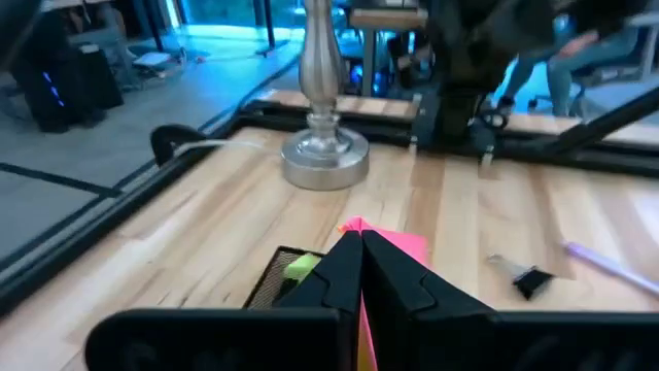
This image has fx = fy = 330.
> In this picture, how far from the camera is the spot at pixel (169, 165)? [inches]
Approximately 18.9 inches
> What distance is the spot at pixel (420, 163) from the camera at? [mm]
Approximately 491 millimeters
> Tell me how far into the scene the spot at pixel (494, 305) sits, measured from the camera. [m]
Approximately 0.291 meters
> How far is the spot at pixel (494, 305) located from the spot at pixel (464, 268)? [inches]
Approximately 1.8 inches
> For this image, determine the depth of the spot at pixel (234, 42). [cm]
Approximately 402.3 centimeters
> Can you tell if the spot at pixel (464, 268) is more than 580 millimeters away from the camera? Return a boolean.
False
